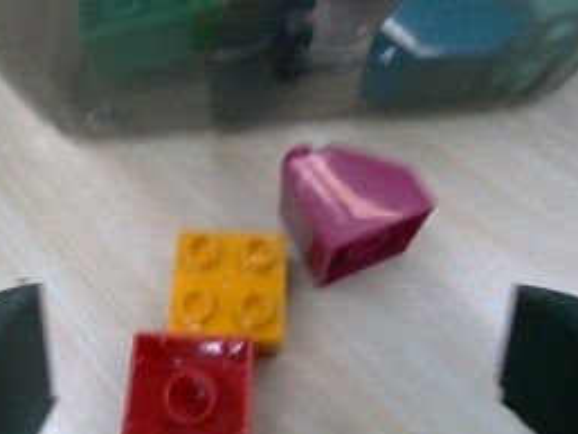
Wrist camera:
> Suppose the photo is turned upside down. Does the magenta brick at <351, 210> end up nearer the top than the orange brick at <228, 291>?
1. no
2. yes
1
> Would the red brick at <190, 396> be right of centre in a horizontally flipped copy of this image?
1. yes
2. no
1
> With x increasing rightward in the image, would sorting the list [the red brick at <190, 396>, the magenta brick at <351, 210>] by descending x leave it unchanged?
1. no
2. yes
1
> If the robot finishes with the orange brick at <228, 291> and moves on to the magenta brick at <351, 210>, is its sideways motion in the image to the left or right?
1. right
2. left
1
> Taking image rows numbered from the top, is the row of the orange brick at <228, 291> minus the row of the magenta brick at <351, 210> positive or negative?
1. positive
2. negative
1
